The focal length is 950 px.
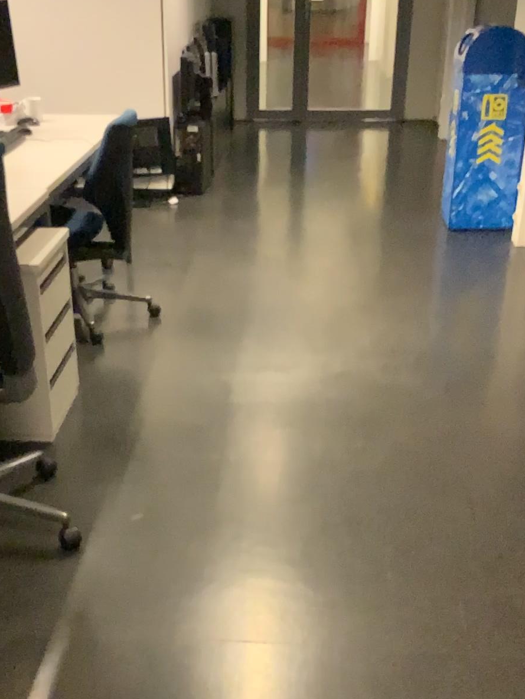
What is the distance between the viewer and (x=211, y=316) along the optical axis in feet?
13.9

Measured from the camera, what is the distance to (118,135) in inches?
157

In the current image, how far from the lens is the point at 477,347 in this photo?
12.9 ft

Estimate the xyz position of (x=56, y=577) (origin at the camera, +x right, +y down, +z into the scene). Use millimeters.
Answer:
(-535, 593, 2416)

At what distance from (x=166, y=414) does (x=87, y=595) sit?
1.05 meters

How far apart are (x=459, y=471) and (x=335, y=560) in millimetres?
650

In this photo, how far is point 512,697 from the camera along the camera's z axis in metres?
2.03

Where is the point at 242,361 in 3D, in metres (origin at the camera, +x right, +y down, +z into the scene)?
(-0.08, 0.05, 3.78)

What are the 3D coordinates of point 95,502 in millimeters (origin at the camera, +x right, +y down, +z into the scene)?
(-490, 451, 2758)

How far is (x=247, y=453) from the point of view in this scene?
3046mm

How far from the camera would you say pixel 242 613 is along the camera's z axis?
2.28 meters

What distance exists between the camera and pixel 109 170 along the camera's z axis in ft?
13.1

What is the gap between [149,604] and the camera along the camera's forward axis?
7.59ft

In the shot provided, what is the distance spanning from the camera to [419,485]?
9.45 ft
